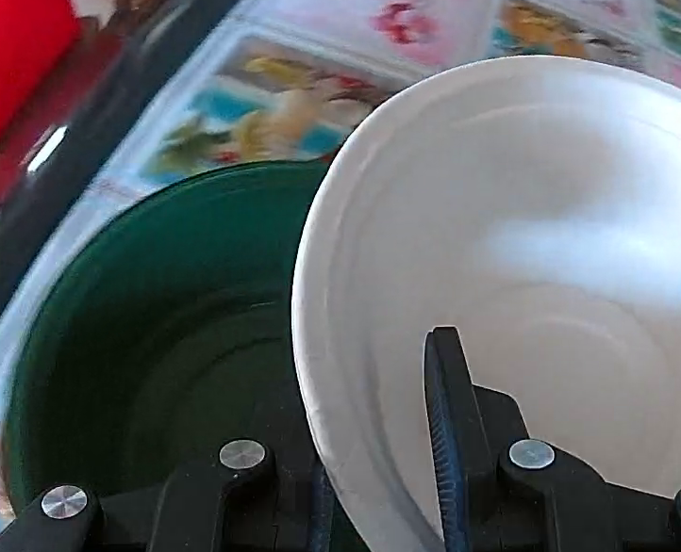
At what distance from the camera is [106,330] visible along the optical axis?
0.17m

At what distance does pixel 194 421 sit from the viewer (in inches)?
7.57

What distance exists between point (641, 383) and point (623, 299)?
1.03 inches

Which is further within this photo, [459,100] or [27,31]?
[27,31]

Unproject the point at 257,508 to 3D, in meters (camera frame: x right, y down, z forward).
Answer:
(-0.012, 0.034, 0.079)

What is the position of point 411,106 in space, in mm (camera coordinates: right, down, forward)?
(16, -38, 125)

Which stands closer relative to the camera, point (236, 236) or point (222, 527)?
point (222, 527)

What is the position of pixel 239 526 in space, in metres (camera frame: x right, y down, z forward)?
(-0.014, 0.035, 0.076)

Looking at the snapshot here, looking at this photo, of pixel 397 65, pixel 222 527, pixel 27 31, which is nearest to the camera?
pixel 222 527

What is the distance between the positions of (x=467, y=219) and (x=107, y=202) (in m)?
0.18

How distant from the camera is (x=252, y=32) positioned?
0.33 m

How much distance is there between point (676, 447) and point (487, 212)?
8.7 cm

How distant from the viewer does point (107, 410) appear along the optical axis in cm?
17.0

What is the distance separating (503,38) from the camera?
36.2 centimetres

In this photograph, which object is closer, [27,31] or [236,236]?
[236,236]

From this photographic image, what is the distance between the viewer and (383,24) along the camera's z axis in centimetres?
34.9

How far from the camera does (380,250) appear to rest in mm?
130

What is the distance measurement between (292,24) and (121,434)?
266 millimetres

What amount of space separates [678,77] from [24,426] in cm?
46.6

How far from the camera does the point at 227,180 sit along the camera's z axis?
7.03 inches

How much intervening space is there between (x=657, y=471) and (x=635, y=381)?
0.03 metres

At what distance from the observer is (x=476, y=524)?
7.4 cm

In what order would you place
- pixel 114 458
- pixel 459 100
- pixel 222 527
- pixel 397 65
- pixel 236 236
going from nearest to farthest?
pixel 222 527 < pixel 459 100 < pixel 114 458 < pixel 236 236 < pixel 397 65
